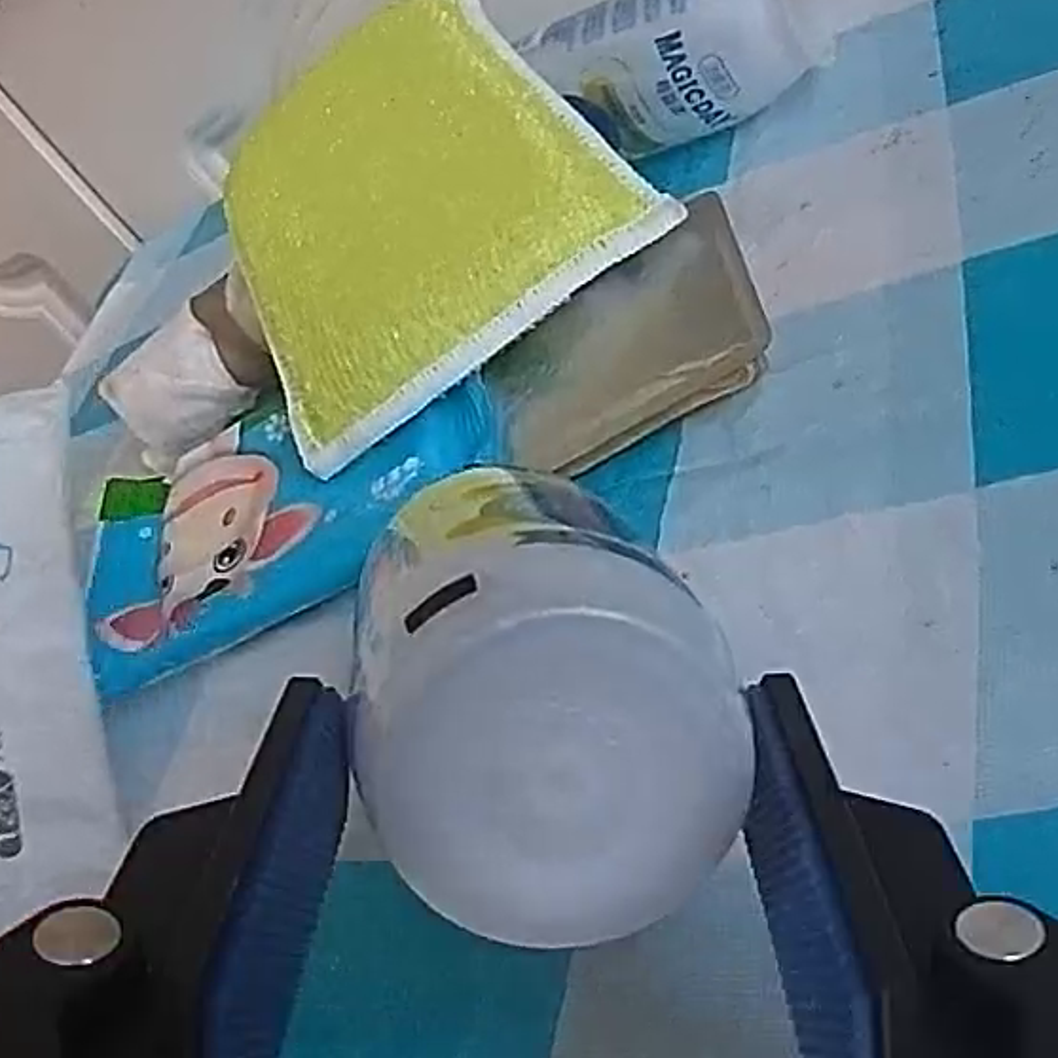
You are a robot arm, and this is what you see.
the depth move for the flat brownish pouch to reach the white plastic bottle, relative to the camera, is closer
Vertical direction of the flat brownish pouch from the white plastic bottle in the frame: up
